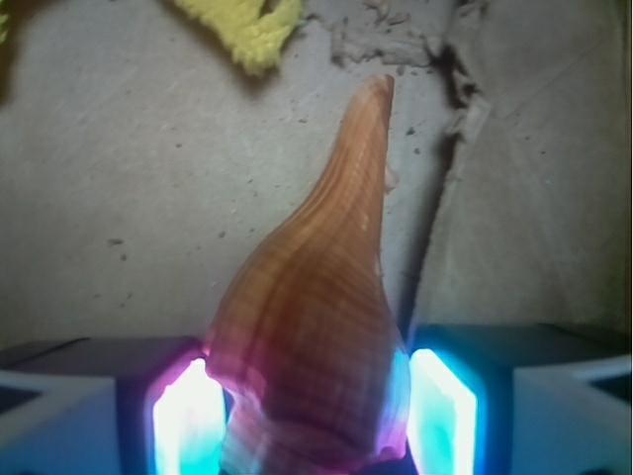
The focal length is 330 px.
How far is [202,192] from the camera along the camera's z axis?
6.1 cm

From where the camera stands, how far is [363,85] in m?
0.065

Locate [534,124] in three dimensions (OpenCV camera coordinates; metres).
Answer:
(0.051, -0.026, 0.068)

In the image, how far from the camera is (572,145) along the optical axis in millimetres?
69

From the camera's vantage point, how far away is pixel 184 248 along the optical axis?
0.199ft

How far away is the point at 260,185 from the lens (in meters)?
0.063

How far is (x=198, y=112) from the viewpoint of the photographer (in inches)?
2.38

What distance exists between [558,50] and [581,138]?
0.020 meters

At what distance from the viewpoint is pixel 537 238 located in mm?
69

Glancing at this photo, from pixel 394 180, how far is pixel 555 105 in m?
0.042

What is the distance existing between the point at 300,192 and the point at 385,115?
2.4 cm

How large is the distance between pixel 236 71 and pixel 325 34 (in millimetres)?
20

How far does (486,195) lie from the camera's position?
6.7 centimetres

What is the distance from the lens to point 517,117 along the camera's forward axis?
0.067m

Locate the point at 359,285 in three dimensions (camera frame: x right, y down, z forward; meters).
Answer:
(0.010, 0.008, 0.058)

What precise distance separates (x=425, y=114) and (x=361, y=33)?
0.021 m

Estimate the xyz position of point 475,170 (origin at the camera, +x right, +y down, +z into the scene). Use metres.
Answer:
(0.036, -0.015, 0.066)
